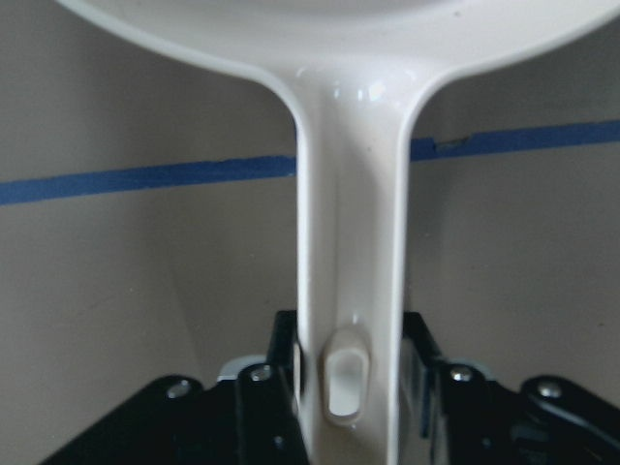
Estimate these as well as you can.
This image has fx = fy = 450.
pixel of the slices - Not in frame.
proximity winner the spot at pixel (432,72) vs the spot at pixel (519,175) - The spot at pixel (432,72).
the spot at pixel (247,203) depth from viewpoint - 19.4 centimetres.
